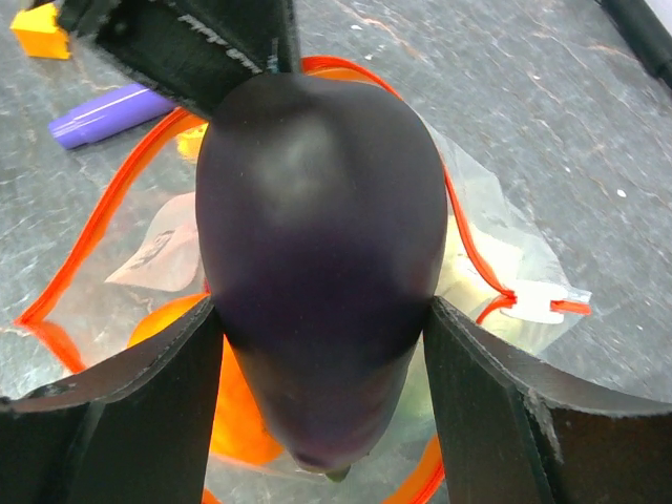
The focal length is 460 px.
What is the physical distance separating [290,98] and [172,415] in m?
0.075

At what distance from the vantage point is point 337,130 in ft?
0.336

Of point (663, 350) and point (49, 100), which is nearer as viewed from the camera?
point (663, 350)

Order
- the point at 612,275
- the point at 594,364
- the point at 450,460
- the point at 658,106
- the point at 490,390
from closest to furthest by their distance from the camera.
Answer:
the point at 490,390 → the point at 450,460 → the point at 594,364 → the point at 612,275 → the point at 658,106

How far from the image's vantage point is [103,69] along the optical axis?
0.437 m

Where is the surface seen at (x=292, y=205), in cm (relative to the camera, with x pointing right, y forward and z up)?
(-1.0, 10.1, 1.0)

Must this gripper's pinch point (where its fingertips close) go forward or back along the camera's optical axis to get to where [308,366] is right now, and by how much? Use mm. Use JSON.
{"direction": "back", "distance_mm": 28}

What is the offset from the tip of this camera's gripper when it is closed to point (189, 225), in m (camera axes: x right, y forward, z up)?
(-0.117, 0.223, 0.039)

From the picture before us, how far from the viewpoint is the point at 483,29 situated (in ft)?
1.716

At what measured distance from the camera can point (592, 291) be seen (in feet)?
1.267

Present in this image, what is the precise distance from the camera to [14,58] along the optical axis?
17.02 inches

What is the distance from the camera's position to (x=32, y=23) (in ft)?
1.352

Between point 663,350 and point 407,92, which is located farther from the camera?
point 407,92

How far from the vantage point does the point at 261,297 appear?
0.112m

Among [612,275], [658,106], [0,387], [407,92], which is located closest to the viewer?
[0,387]

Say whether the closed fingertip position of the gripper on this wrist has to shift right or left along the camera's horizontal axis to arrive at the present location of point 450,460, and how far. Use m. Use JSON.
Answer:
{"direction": "right", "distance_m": 0.031}

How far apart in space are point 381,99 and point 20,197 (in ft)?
1.216

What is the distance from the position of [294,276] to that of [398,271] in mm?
26

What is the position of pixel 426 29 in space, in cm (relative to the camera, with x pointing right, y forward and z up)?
(10.3, 51.2, 25.1)

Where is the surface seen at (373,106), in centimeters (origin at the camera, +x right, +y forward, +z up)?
(0.9, 11.1, 3.6)

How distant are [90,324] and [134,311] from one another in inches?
1.25

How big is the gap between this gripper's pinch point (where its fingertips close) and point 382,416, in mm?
44

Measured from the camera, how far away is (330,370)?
0.122 meters

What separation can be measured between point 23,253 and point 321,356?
0.333 metres

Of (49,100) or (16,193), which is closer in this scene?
(16,193)

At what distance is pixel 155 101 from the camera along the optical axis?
0.394 m

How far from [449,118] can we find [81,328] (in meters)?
0.378
